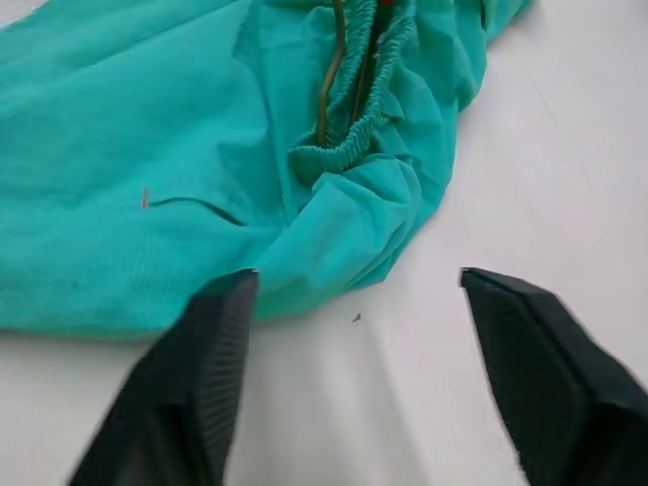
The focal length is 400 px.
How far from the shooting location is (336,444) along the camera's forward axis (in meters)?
0.16

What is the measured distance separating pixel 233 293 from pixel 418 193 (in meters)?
0.12

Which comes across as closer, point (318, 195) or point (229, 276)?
point (229, 276)

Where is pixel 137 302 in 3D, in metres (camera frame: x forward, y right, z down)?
(0.124, -0.058, 0.019)

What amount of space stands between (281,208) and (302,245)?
0.04 metres

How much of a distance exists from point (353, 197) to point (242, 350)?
0.284ft

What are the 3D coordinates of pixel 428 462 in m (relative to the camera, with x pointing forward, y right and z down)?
(0.167, 0.046, 0.094)

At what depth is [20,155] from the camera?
138 mm

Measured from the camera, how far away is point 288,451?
15.2cm

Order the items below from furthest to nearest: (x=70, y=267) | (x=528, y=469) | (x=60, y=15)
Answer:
(x=60, y=15) → (x=70, y=267) → (x=528, y=469)

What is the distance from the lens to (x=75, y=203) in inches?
5.39

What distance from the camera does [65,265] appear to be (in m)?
0.12

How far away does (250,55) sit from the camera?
0.18 m

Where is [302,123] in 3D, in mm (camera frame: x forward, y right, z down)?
(177, -9, -53)

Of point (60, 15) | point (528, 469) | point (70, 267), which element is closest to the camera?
point (528, 469)

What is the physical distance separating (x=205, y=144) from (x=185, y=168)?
0.01 metres

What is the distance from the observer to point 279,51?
18.6 centimetres

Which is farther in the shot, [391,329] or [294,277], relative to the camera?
[391,329]

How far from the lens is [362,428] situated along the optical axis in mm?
165

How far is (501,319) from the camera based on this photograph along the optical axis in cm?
8.3

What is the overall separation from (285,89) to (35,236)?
0.12 metres

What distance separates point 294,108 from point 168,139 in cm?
5.7
